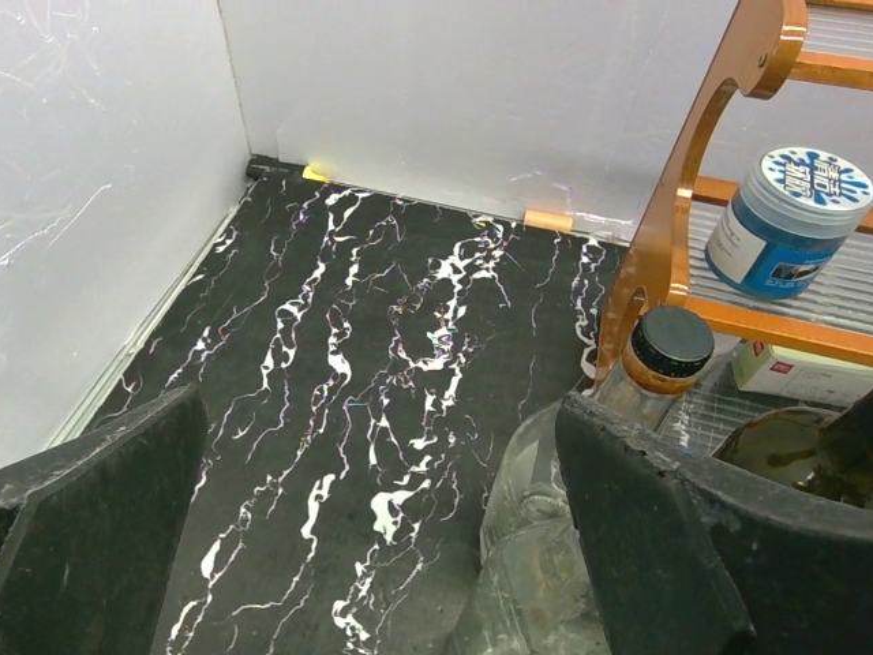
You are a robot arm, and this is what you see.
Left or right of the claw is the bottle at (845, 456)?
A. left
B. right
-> B. right
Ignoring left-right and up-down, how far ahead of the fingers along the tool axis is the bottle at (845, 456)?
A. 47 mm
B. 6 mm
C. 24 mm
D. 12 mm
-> C. 24 mm
